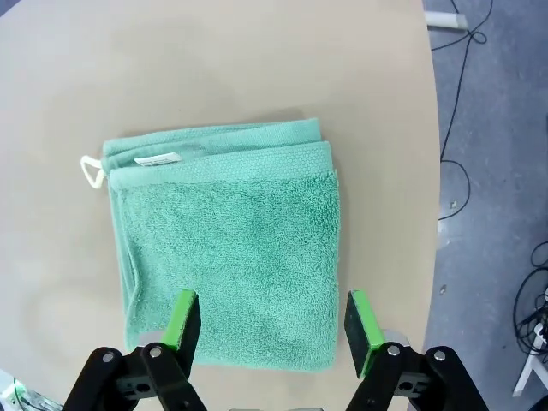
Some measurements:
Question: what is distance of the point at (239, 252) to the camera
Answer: 206 mm

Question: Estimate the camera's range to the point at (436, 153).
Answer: 192 mm

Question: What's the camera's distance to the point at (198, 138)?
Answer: 208 mm

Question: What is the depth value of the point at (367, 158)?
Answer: 202 mm

